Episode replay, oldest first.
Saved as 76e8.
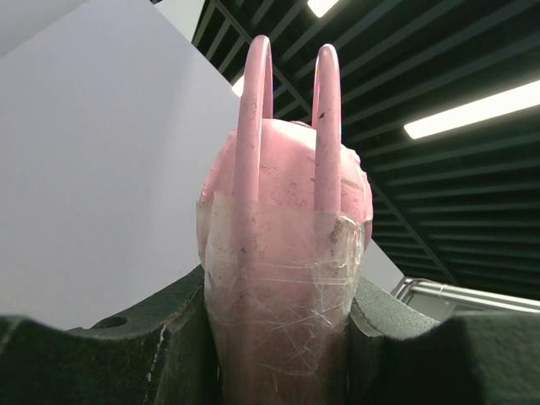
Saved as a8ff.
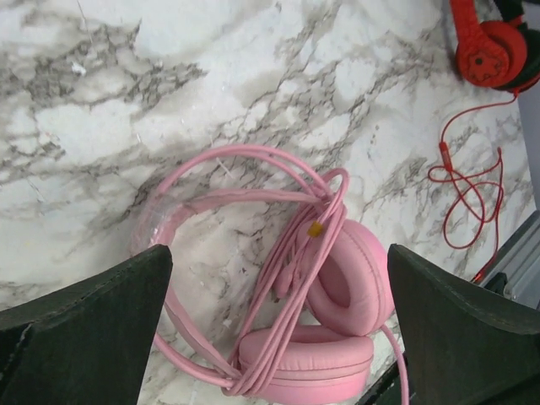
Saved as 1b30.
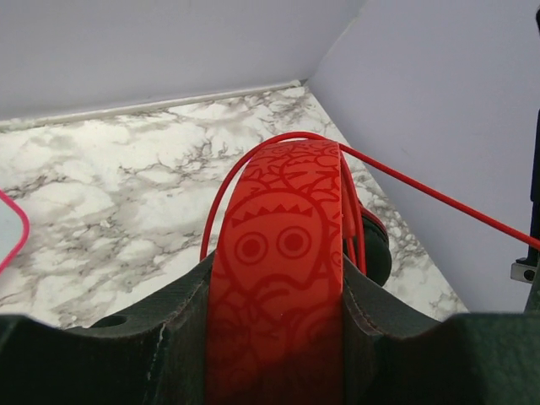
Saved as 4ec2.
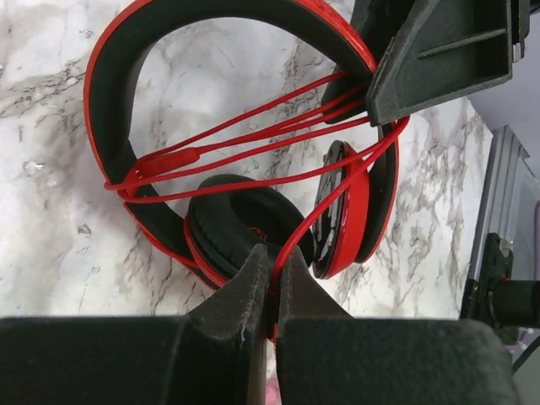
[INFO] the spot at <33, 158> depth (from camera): 0.22 metres.
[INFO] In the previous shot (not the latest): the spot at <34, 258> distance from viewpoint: 0.39 metres.
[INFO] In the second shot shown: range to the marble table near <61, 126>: 0.25 metres.
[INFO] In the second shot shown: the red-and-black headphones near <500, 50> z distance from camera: 0.43 metres.
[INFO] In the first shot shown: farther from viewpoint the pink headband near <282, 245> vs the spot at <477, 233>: The spot at <477, 233>.
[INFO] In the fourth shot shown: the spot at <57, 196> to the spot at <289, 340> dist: 0.23 metres.
